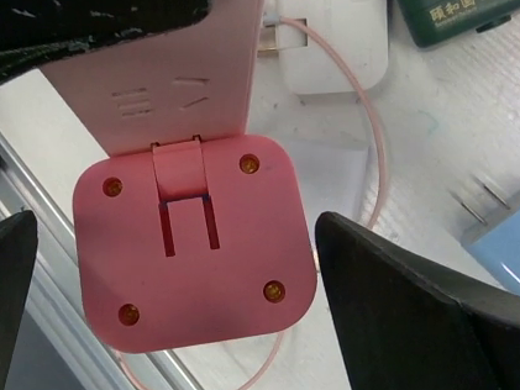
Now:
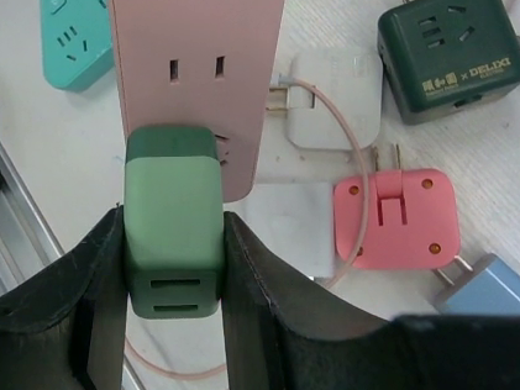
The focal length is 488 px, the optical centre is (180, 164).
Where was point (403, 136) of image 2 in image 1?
[419, 64]
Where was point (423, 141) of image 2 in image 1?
[444, 67]
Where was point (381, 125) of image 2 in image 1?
[389, 57]
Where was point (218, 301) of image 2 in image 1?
on the gripper
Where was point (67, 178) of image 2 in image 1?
[60, 150]
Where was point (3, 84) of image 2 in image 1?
out of view
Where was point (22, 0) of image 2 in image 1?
out of view
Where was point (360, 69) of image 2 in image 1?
out of view
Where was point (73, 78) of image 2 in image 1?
hidden
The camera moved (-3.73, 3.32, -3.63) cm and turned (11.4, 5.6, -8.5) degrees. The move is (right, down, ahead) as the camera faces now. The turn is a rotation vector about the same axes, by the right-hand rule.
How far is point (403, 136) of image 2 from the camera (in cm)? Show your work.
Match in image 1: (419, 64)
Lens distortion: small
Without the rotation = (419, 64) rotated by (-11.4, -5.6, 8.5) degrees = (364, 195)
Disparity in y = 195 - 136 = 59 px
Pixels from centre = 195 - 164 = 31 px
Depth = (focal length * move down - pixels from centre * move ahead) / disparity = (488 * 3.32 - 31 * (-3.63)) / 59 = (1620.16 - (-112.53)) / 59 = 1732.69 / 59 = 29.4 cm
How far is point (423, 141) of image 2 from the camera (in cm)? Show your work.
Match in image 1: (444, 67)
Lens distortion: small
Without the rotation = (444, 67) rotated by (-11.4, -5.6, 8.5) degrees = (386, 201)
Disparity in y = 201 - 141 = 60 px
Pixels from centre = 201 - 164 = 37 px
Depth = (focal length * move down - pixels from centre * move ahead) / disparity = (488 * 3.32 - 37 * (-3.63)) / 60 = (1620.16 - (-134.31)) / 60 = 1754.47 / 60 = 29.2 cm
